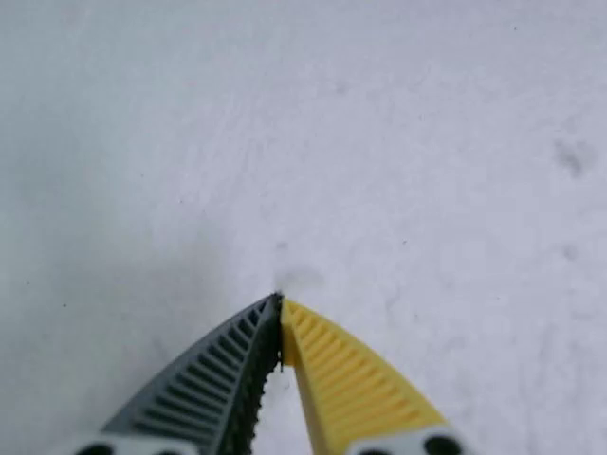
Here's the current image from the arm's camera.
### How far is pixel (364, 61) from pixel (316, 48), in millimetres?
26

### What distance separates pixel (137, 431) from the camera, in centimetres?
7.9

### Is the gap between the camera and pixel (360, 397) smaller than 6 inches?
Yes

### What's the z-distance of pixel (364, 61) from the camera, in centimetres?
22.4

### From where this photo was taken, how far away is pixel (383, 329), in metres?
0.175

